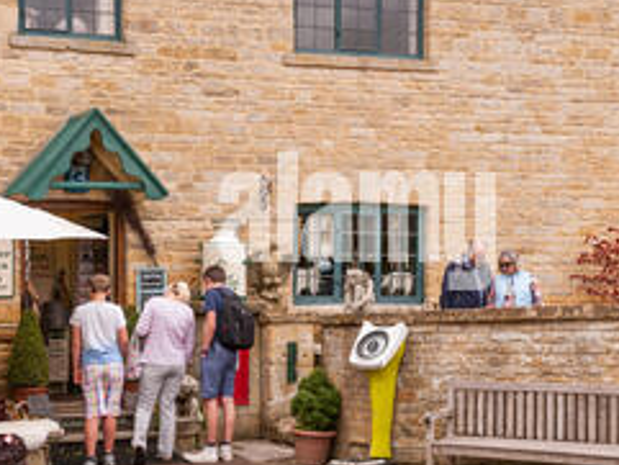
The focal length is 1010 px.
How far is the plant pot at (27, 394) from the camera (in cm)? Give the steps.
Edge pixels: (11, 395), (47, 392)
Actual size ≈ 39.1 cm
Apparent size = √((47 − 11)² + (395 − 392)²) = 36 px
Distance from the camera = focal length × actual size / apparent size = 1010 × 39.1 / 36 = 1097.0 cm
